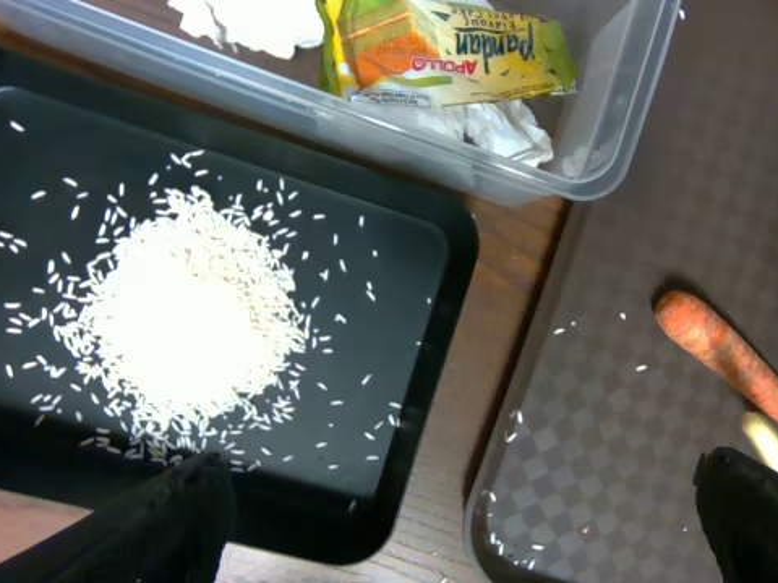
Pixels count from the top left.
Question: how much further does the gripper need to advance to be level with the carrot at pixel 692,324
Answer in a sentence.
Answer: It's 19.3 cm.

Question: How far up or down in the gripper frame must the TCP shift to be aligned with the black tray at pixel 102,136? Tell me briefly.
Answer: 2.6 cm up relative to the gripper axis.

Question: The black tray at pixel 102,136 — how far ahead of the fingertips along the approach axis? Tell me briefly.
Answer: 20.7 cm more.

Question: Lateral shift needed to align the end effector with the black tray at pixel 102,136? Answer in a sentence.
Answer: It comes to 18.6 cm left.

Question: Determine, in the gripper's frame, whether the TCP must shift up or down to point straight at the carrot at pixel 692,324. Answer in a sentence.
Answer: You'd move down.

